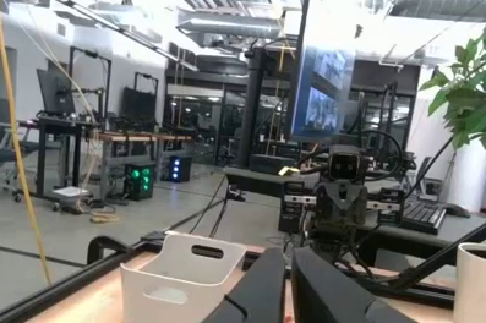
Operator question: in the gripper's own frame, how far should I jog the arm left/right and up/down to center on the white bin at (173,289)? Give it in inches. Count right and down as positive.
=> (-4.6, 9.0)
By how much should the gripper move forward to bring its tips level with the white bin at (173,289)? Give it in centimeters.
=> 34.4
